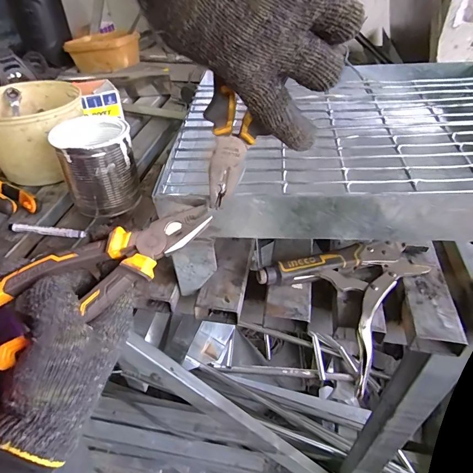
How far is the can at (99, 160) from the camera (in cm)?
50.1
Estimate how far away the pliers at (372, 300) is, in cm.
37.8
